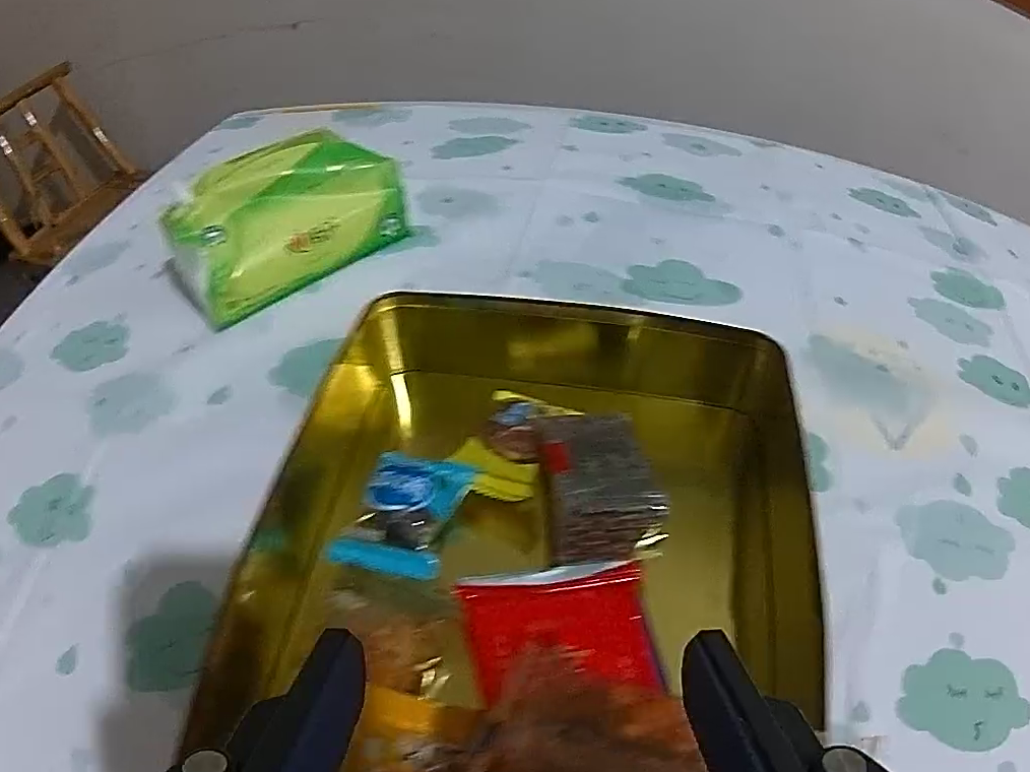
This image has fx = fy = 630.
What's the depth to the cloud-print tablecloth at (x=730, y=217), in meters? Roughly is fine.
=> Close to 0.38 m.
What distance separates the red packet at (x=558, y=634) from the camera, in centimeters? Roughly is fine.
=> Roughly 18 cm from the viewpoint.
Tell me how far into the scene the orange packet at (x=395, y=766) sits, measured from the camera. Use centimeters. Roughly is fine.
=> Roughly 15 cm from the viewpoint.
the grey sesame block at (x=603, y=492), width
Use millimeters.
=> Around 38 mm, I'd say.
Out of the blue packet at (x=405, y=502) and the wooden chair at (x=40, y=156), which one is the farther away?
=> I think the wooden chair.
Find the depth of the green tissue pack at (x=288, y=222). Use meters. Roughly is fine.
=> Somewhere near 0.31 m.
